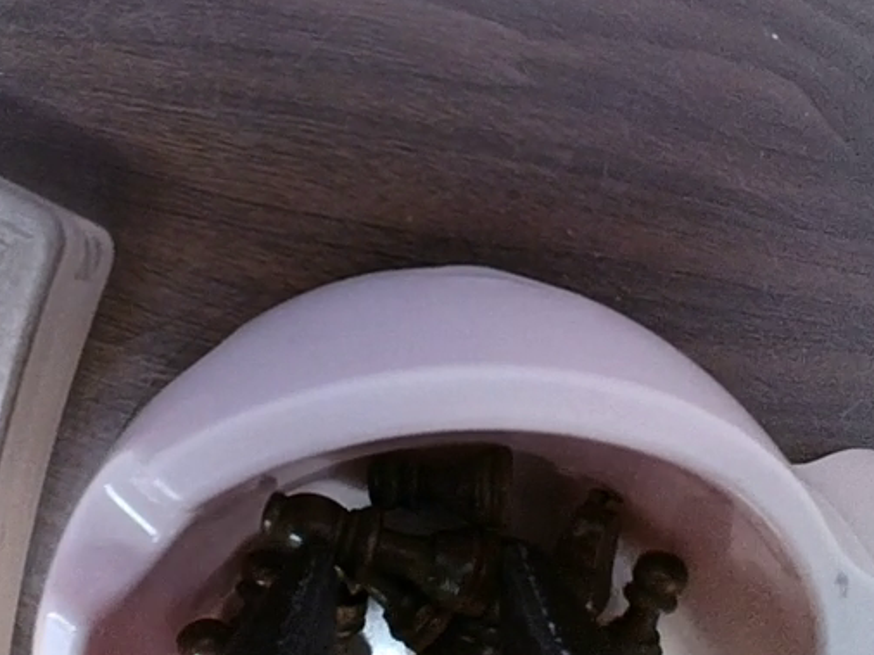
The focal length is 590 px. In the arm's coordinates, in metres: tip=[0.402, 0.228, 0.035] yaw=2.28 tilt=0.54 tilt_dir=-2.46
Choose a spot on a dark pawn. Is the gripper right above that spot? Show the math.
Dark pawn: pixel (465, 483)
Going straight down, the gripper lands at: (420, 575)
Offset right in the picture ~ 0.007 m
Offset up in the picture ~ 0.018 m
Picture right, in the arm's axes = (cos(yaw), sin(yaw)) = (cos(2.28), sin(2.28)) = (-0.651, 0.759)
Picture up, in the arm's axes = (-sin(yaw), cos(yaw)) = (-0.759, -0.651)
Move = offset right * picture right + offset up * picture up = 0.007 * (-0.651, 0.759) + 0.018 * (-0.759, -0.651) = (-0.018, -0.006) m
New position = tip + move = (0.402, 0.228) + (-0.018, -0.006) = (0.384, 0.222) m
Length of the move = sqrt((-0.018)**2 + (-0.006)**2) = 0.019 m
Lined up (within 0.02 m)? 0.019 < 0.02, so yes
